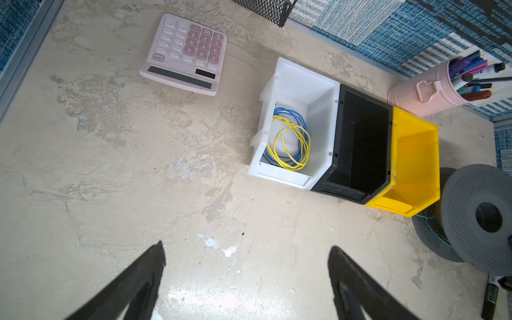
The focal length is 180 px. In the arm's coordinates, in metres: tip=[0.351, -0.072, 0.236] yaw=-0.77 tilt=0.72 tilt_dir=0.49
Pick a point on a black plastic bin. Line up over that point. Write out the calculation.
Black plastic bin: pixel (336, 144)
Spot straight below the gripper: (209, 216)
Error right in the picture ≈ 0.193 m
Error up in the picture ≈ 0.108 m
Picture right, in the arm's axes = (cos(yaw), sin(yaw)) = (cos(-0.77), sin(-0.77)) = (0.718, -0.696)
Picture up, in the arm's axes = (-sin(yaw), cos(yaw)) = (0.696, 0.718)
Move = error right × picture right + error up × picture up = 0.193 × (0.718, -0.696) + 0.108 × (0.696, 0.718) = (0.214, -0.057) m
Target = tip + move = (0.351, -0.072) + (0.214, -0.057) = (0.565, -0.129) m
Length of the move = √(0.214² + (-0.057)²) = 0.221 m
Already lined up (within 0.02 m)? 0.221 ≥ 0.02, so no
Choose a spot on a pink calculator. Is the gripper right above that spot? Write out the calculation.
Pink calculator: pixel (185, 53)
Spot straight below the gripper: (209, 216)
Error right in the picture ≈ -0.053 m
Error up in the picture ≈ 0.259 m
Picture right, in the arm's axes = (cos(yaw), sin(yaw)) = (cos(-0.77), sin(-0.77)) = (0.718, -0.696)
Picture up, in the arm's axes = (-sin(yaw), cos(yaw)) = (0.696, 0.718)
Move = error right × picture right + error up × picture up = -0.053 × (0.718, -0.696) + 0.259 × (0.696, 0.718) = (0.142, 0.223) m
Target = tip + move = (0.351, -0.072) + (0.142, 0.223) = (0.493, 0.151) m
Length of the move = √(0.142² + 0.223²) = 0.264 m
Lined up (within 0.02 m)? 0.264 ≥ 0.02, so no
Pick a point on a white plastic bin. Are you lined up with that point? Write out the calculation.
White plastic bin: pixel (321, 91)
Spot straight below the gripper: (209, 216)
Error right in the picture ≈ 0.191 m
Error up in the picture ≈ 0.207 m
Picture right, in the arm's axes = (cos(yaw), sin(yaw)) = (cos(-0.77), sin(-0.77)) = (0.718, -0.696)
Picture up, in the arm's axes = (-sin(yaw), cos(yaw)) = (0.696, 0.718)
Move = error right × picture right + error up × picture up = 0.191 × (0.718, -0.696) + 0.207 × (0.696, 0.718) = (0.281, 0.016) m
Target = tip + move = (0.351, -0.072) + (0.281, 0.016) = (0.632, -0.056) m
Length of the move = √(0.281² + 0.016²) = 0.281 m
Lined up (within 0.02 m)? 0.281 ≥ 0.02, so no
